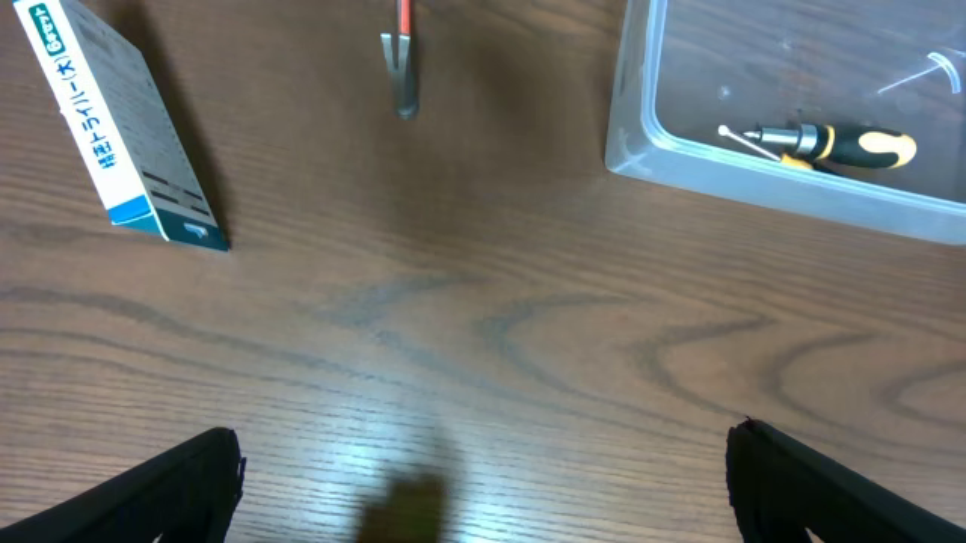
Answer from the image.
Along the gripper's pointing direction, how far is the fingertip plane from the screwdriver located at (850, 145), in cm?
29cm
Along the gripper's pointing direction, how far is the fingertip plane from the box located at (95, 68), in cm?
20cm
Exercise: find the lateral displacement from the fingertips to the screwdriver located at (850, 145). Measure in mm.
264mm to the right
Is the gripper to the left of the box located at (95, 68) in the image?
no
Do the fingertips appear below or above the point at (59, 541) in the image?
above
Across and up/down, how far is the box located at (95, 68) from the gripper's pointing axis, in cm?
21cm to the left and 6cm up
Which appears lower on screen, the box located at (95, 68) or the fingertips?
the fingertips
